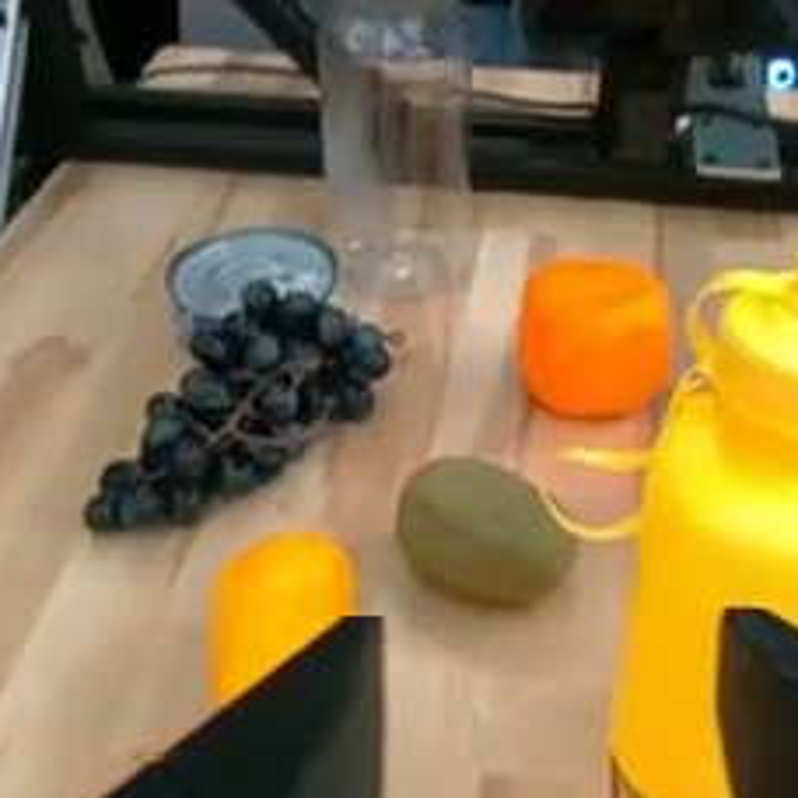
- To touch the orange fruit at (288, 579) and then the yellow bottle at (778, 484), should the gripper travel to the right or left?
- Right.
- If the column index for the orange fruit at (288, 579) were accidentally copied from the yellow bottle at (778, 484), would it be too small or too large, with columns numbered left to right?
- Too large.
- If this scene were split into depth-ordered layers for compositing, would the layer for the green fruit at (484, 540) sit above the layer for the yellow bottle at (778, 484)?
- No.
